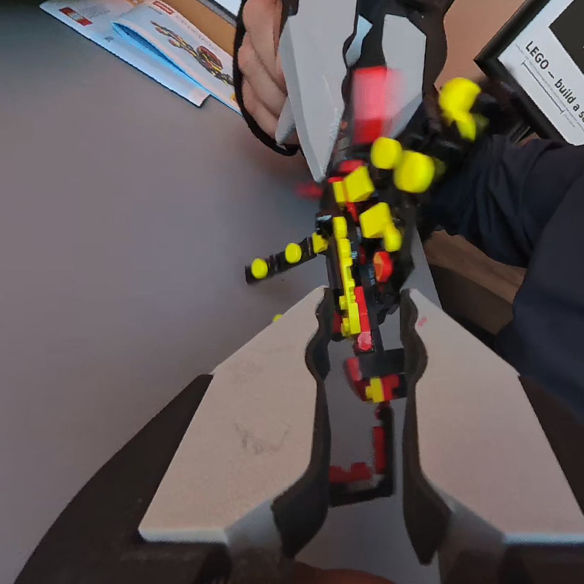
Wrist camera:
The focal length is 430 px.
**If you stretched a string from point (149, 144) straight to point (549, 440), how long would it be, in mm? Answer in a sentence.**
In the real scene, point (149, 144) and point (549, 440) are separated by 274 millimetres, point to point.

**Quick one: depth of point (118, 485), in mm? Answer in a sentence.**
The estimated depth of point (118, 485) from the camera is 74 millimetres.

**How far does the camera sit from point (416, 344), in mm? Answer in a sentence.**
The range from the camera to point (416, 344) is 100 millimetres.

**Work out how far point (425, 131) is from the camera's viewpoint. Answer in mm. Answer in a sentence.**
Point (425, 131) has a depth from the camera of 105 millimetres.

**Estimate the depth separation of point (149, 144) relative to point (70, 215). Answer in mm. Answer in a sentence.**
Along the optical axis, point (149, 144) is offset behind point (70, 215) by 69 millimetres.

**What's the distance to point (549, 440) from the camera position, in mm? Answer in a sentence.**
The camera is separated from point (549, 440) by 69 millimetres.

